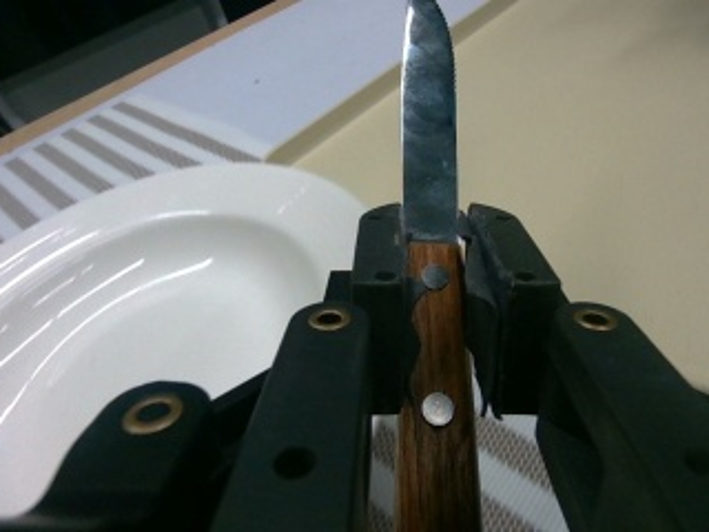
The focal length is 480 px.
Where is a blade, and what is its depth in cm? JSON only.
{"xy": [430, 171], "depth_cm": 10.7}
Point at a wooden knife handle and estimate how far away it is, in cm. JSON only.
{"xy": [437, 453], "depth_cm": 8.3}
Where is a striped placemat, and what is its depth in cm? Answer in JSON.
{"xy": [140, 138], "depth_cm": 35.6}
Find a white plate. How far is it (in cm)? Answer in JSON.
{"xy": [149, 287], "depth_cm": 22.5}
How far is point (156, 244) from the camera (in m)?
0.230
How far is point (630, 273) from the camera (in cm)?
19.5
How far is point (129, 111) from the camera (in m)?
0.394
